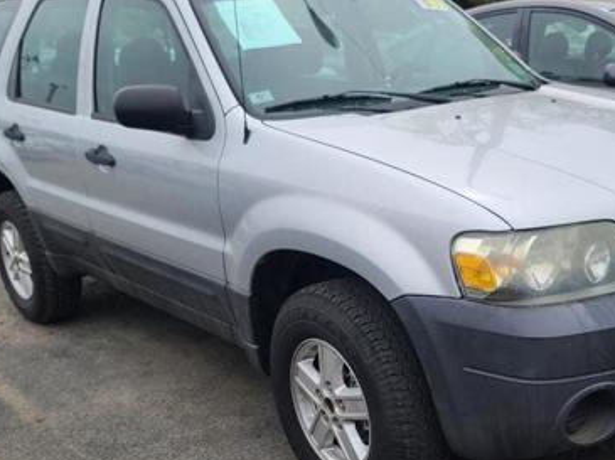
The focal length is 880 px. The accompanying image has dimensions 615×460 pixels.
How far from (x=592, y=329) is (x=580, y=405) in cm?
23

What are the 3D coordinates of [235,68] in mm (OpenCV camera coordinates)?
(-257, -581, 3249)

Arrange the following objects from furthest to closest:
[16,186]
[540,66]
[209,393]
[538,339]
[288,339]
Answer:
[540,66] → [16,186] → [209,393] → [288,339] → [538,339]

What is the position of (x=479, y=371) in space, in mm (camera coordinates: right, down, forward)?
(460, 379, 2324)

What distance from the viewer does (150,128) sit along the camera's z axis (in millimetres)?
3236

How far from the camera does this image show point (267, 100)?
318 cm

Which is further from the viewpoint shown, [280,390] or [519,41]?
[519,41]

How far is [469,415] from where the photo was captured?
239 cm

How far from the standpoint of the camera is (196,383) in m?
4.15

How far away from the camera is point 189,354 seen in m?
4.52

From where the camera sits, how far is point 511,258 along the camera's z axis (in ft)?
7.56

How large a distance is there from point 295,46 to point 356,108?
391 millimetres

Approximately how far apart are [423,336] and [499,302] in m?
0.24

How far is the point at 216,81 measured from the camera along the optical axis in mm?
3225

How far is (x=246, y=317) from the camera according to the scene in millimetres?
3193

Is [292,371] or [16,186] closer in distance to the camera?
[292,371]

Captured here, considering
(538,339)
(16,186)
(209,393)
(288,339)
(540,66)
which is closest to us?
(538,339)

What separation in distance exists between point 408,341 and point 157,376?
2.04 m

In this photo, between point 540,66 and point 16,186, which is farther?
point 540,66

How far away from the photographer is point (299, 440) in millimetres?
3079

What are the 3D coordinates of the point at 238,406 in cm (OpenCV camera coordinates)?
(-30, 77, 385)

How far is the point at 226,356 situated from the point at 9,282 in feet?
5.44

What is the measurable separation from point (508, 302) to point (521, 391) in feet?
0.78
